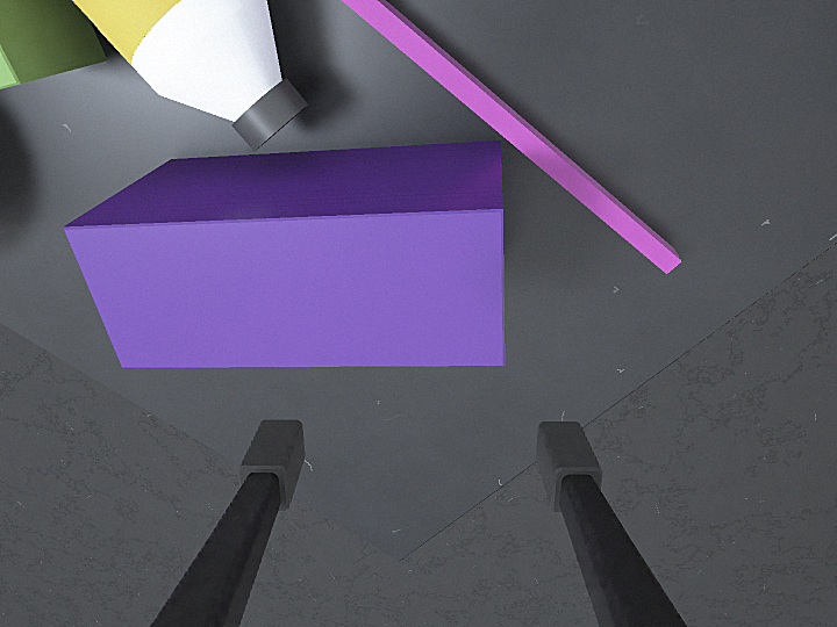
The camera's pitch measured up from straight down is 32°.
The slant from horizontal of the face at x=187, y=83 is 35°.
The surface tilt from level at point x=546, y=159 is 0°.
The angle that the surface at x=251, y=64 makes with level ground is 53°.
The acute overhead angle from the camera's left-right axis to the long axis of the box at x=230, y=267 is 5°.
